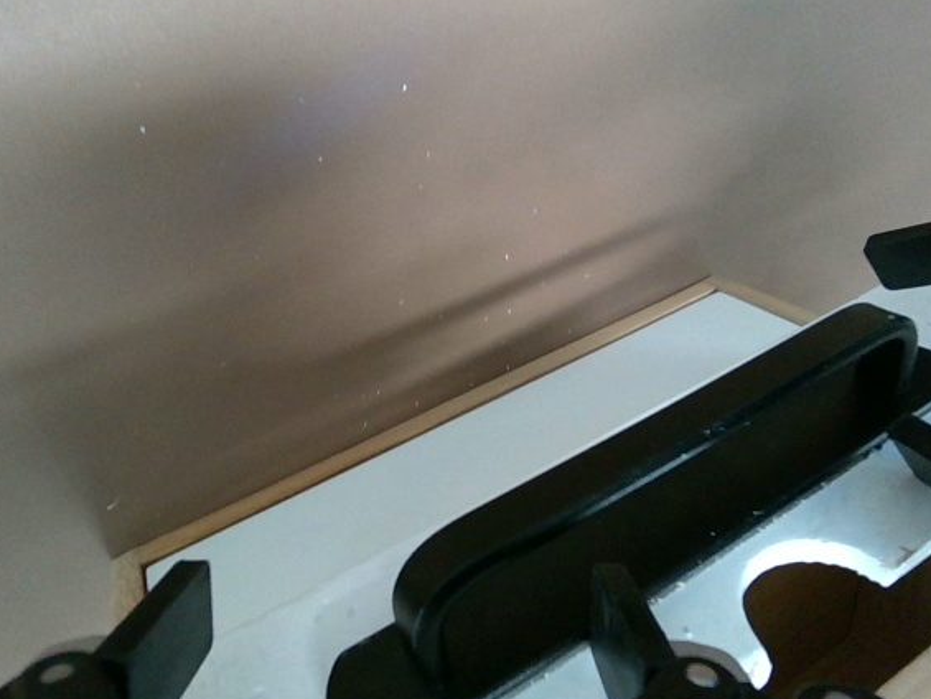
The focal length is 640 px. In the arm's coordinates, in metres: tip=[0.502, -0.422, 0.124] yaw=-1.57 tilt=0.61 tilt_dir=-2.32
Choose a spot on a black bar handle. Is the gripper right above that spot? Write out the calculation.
Black bar handle: at (651, 478)
Spot straight below the gripper: (401, 576)
Error right in the picture ≈ 0.059 m
Error up in the picture ≈ 0.025 m
Picture right, in the arm's axes = (cos(yaw), sin(yaw)) = (cos(-1.57), sin(-1.57)) = (0.001, -1.000)
Picture up, in the arm's axes = (-sin(yaw), cos(yaw)) = (1.000, 0.001)
Move = error right × picture right + error up × picture up = 0.059 × (0.001, -1.000) + 0.025 × (1.000, 0.001) = (0.025, -0.059) m
Target = tip + move = (0.502, -0.422) + (0.025, -0.059) = (0.527, -0.481) m
Length of the move = √(0.025² + (-0.059)²) = 0.064 m
Lined up (within 0.02 m)? 0.064 ≥ 0.02, so no
